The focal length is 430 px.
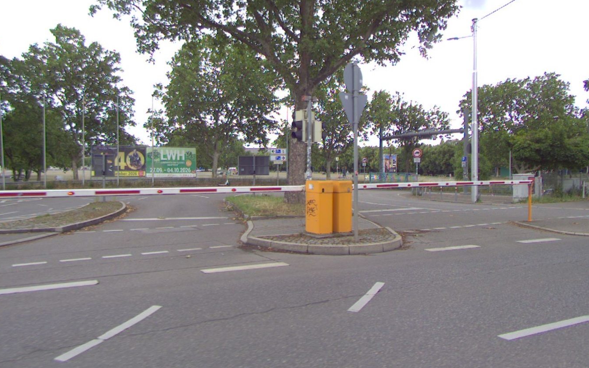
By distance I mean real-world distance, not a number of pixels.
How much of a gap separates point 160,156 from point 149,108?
4.87m

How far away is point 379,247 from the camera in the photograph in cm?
868

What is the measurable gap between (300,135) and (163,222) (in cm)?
448

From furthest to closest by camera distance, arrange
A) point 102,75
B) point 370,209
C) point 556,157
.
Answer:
1. point 102,75
2. point 556,157
3. point 370,209

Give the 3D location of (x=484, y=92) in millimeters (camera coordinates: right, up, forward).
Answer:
(26263, 12255, 62849)

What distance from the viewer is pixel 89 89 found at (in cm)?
3925

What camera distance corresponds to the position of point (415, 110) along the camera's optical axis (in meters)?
48.9

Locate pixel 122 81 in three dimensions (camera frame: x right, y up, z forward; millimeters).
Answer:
(-16565, 9534, 39974)

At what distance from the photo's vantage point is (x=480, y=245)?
9331mm

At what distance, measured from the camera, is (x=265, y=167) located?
23.1 meters

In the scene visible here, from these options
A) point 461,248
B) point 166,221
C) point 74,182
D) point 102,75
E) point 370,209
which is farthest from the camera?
point 102,75

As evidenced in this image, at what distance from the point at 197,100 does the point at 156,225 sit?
31446 millimetres

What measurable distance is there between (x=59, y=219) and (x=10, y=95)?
96.7 feet

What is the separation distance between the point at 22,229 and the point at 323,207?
274 inches

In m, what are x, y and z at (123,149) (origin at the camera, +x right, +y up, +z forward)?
(-16.28, 3.19, 39.67)

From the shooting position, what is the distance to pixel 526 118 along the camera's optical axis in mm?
57061

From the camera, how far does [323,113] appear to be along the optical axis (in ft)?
144

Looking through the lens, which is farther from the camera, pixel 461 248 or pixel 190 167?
pixel 190 167

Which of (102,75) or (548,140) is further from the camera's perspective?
(102,75)

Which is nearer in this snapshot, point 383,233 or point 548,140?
point 383,233

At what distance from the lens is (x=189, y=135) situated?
4397 cm

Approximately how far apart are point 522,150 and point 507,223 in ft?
48.3

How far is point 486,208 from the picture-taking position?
59.7 feet
